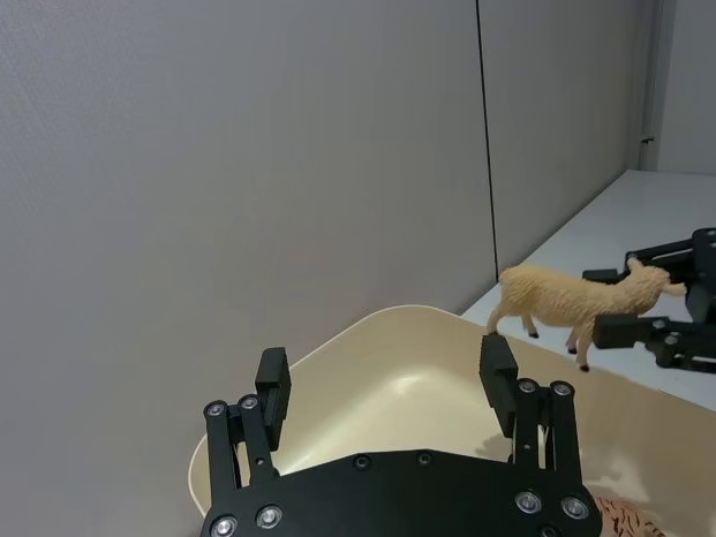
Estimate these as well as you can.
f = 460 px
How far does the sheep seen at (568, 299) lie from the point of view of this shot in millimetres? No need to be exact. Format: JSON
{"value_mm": 243}
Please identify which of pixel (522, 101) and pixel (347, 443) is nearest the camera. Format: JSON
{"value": "pixel (347, 443)"}
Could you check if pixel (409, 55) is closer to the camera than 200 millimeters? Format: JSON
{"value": false}
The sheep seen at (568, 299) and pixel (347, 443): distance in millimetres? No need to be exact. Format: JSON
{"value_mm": 221}
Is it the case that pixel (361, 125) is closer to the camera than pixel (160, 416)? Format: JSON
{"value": false}
